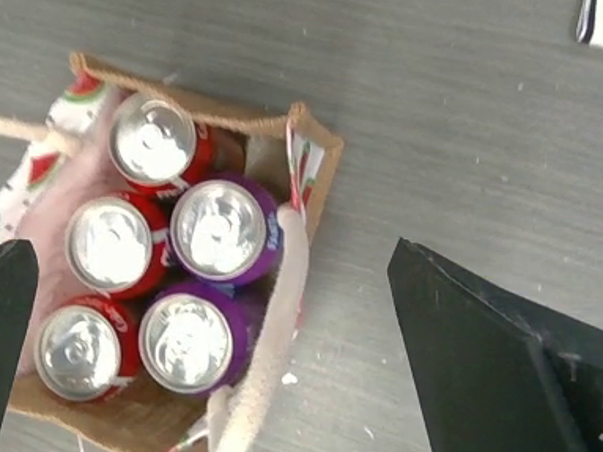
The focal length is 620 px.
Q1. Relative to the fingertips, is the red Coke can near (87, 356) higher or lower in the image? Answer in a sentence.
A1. The red Coke can near (87, 356) is lower in the image.

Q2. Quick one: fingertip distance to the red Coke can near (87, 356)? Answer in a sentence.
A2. Measured at the fingertips, my distance to the red Coke can near (87, 356) is 0.234 meters.

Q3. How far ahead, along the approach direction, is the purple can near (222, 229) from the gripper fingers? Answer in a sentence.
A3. Along the gripper's pointing direction, the purple can near (222, 229) lies ahead of the fingertips by 0.119 meters.

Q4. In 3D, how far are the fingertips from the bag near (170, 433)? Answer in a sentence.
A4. The bag near (170, 433) lies roughly 0.233 meters from the fingertips.

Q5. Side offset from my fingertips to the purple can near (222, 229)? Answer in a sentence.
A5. In the left-right direction, the purple can near (222, 229) is displaced from the claw by 0.004 meters right.

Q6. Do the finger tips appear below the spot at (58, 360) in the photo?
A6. No.

